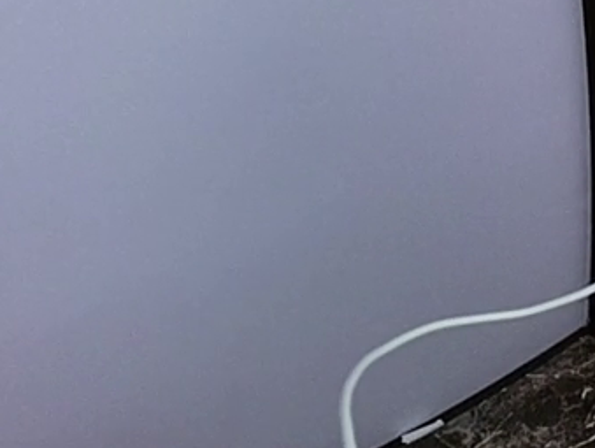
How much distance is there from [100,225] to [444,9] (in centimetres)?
44.1

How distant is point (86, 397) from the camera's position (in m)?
0.58

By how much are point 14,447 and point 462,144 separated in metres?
0.61

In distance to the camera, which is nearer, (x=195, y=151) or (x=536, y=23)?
(x=195, y=151)

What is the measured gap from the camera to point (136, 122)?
21.23 inches

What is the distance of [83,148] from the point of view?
0.52 m

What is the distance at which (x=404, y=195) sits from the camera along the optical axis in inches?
27.04

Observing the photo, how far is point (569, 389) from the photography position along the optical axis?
0.76 meters

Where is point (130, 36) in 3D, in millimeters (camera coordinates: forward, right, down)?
(515, -154, -166)

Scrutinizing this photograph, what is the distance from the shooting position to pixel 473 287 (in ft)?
2.54

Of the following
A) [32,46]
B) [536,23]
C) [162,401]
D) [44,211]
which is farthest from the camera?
[536,23]

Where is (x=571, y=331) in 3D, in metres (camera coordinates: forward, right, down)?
(0.893, 0.437, 0.179)

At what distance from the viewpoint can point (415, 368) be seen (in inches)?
29.95

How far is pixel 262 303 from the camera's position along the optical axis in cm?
64.4

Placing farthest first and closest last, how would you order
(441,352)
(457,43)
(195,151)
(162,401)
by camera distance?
1. (441,352)
2. (457,43)
3. (162,401)
4. (195,151)

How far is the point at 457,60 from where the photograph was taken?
0.67 metres

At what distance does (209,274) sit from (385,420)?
1.069 ft

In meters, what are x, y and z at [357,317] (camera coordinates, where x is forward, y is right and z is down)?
(0.703, 0.069, 0.110)

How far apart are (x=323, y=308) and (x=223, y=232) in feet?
0.51

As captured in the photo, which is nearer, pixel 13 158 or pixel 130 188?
pixel 13 158

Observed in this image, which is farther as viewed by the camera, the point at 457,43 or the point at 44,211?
the point at 457,43

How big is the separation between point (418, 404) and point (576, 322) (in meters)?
0.32

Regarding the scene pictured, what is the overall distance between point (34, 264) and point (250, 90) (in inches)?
10.48
